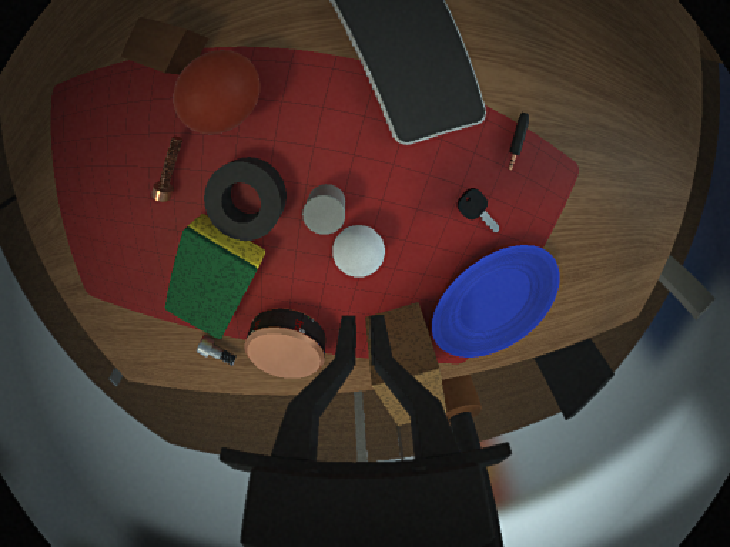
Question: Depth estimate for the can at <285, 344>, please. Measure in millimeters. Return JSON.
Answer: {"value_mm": 232}

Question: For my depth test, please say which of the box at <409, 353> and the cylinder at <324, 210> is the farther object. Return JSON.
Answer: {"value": "box"}

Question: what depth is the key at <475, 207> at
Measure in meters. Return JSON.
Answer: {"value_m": 0.198}

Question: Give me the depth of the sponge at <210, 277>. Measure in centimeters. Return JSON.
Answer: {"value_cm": 18.6}

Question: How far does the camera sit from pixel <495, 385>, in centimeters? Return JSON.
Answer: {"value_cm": 222.2}

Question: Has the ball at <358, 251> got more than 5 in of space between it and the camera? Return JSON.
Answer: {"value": true}

